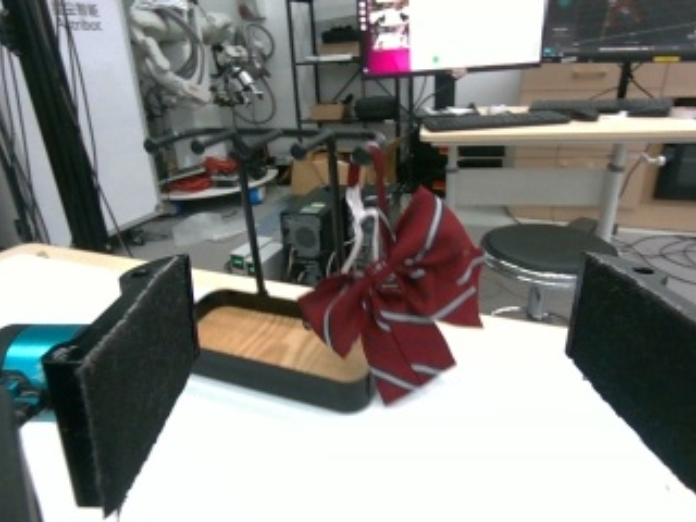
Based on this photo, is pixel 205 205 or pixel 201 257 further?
pixel 205 205

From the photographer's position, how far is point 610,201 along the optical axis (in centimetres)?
178.0

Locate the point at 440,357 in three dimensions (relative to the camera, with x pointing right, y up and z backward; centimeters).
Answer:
(6.7, -7.0, -34.6)

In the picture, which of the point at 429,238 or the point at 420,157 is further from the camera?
the point at 420,157

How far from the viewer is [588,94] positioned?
2256 millimetres

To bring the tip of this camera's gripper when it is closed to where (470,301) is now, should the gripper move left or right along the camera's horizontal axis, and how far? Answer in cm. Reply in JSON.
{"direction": "right", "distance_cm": 8.3}

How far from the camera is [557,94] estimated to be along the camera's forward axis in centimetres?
230.3

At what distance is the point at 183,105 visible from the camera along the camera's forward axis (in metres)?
2.87

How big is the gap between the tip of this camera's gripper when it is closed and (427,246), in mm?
214

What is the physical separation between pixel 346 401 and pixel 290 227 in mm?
1439

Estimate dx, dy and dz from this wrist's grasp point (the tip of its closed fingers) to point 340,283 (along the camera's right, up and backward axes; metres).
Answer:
(-0.011, -0.010, -0.231)

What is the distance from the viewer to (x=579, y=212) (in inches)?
98.02

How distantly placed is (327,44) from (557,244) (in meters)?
2.36

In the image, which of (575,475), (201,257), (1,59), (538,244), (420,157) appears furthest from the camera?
(420,157)

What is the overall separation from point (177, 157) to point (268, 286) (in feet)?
9.26

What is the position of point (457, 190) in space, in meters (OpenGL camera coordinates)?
(0.437, 0.283, -1.905)

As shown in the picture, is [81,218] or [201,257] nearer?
[81,218]

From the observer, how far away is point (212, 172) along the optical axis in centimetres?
295.0

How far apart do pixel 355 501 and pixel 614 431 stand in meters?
0.18

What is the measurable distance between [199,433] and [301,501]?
98mm

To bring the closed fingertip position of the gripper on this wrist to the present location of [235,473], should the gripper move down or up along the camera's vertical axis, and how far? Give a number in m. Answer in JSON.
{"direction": "down", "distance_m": 0.132}

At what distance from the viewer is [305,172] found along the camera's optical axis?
9.392 ft

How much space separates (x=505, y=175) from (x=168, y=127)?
221.9 cm

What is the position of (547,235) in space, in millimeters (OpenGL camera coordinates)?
(509, 64, -1227)

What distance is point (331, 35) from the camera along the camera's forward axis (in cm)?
294.0

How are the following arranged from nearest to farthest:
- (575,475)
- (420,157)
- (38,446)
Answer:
(575,475), (38,446), (420,157)

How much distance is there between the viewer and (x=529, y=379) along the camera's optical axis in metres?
0.38
